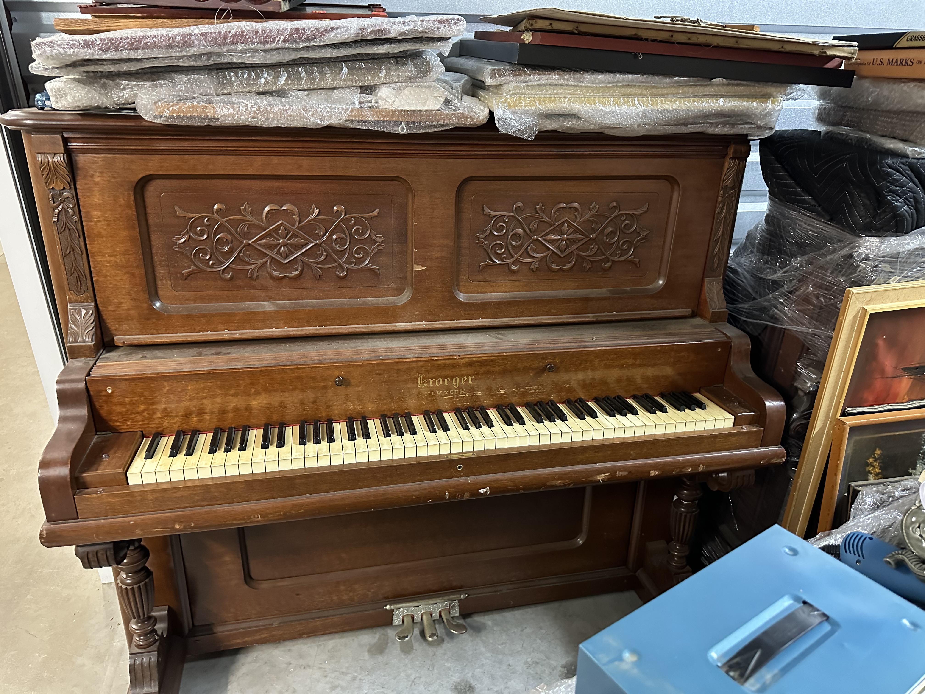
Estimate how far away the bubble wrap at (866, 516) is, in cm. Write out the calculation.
Endpoints: (807, 540), (917, 480)
Actual size ≈ 35.0 cm
Apparent size = √((917 − 807)² + (540 − 480)²) = 125 px
Focal length ≈ 650 px
Depth = focal length × actual size ÷ apparent size = 650 × 35.0 ÷ 125 = 182.0 cm
